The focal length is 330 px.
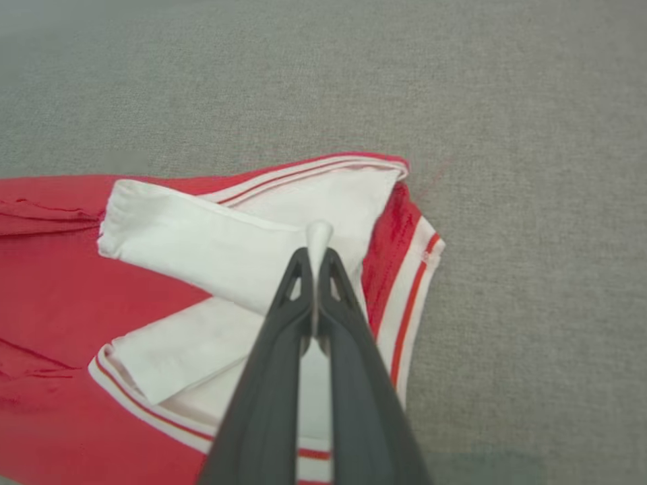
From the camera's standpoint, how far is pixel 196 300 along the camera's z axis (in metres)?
0.17

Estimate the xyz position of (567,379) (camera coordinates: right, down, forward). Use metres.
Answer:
(0.108, 0.061, 0.144)

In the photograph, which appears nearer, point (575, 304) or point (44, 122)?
point (575, 304)

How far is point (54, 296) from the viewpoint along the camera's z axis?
19.2 cm

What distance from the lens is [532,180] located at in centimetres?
17.6

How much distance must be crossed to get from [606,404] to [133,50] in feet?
1.33

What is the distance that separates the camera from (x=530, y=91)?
0.20m

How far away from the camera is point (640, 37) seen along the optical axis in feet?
0.67

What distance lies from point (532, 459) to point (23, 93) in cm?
45.5

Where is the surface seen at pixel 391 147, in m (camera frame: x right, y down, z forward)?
(0.040, -0.057, 0.195)

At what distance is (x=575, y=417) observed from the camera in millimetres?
140

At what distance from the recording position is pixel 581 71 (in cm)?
19.9

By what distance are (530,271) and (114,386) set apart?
0.688 ft

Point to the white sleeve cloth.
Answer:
(212, 243)

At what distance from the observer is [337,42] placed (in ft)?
0.79

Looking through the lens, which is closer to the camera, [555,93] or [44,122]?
[555,93]

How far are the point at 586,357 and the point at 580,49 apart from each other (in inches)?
7.59

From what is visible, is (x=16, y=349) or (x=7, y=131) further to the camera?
(x=7, y=131)
